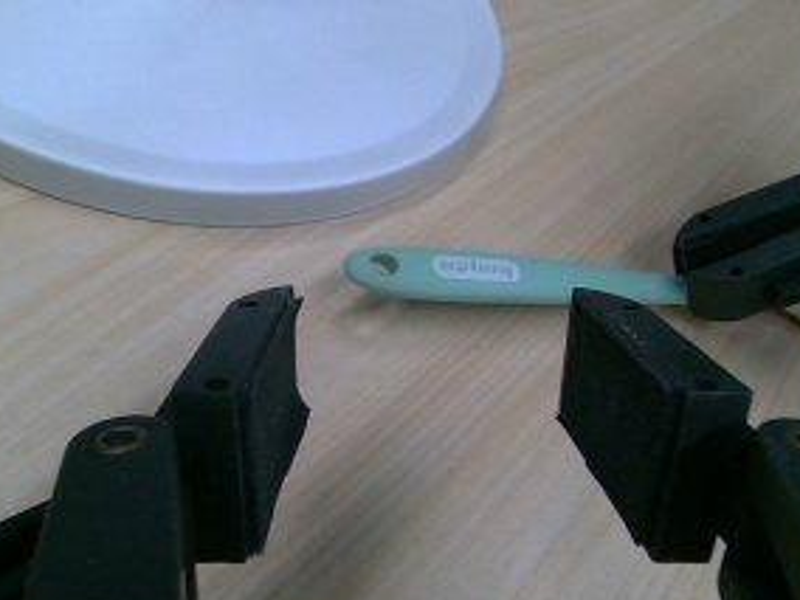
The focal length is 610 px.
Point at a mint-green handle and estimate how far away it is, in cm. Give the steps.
Position in the image: (454, 274)
Edges: (514, 302), (516, 257)
Apparent span = √((516 − 514)² + (302 − 257)²) = 45 px
Actual span ≈ 1.2 cm
Depth = focal length × actual span / apparent span = 610 × 1.2 / 45 = 16.3 cm
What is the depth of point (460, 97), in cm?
20.0
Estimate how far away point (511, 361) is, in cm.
16.3
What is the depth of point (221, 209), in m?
0.155
